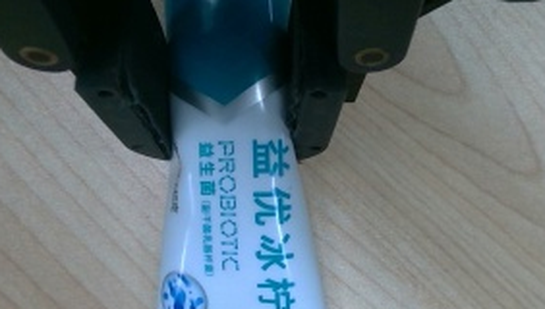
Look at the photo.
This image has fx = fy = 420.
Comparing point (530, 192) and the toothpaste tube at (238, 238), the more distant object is point (530, 192).
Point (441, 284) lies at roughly 11.0 cm from the camera.
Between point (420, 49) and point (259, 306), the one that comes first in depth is point (259, 306).
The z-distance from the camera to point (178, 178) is 8.2 cm.
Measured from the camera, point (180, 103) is 8.2 cm away.
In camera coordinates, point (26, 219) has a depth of 11.1 cm.
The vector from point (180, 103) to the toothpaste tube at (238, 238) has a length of 2.8 cm.
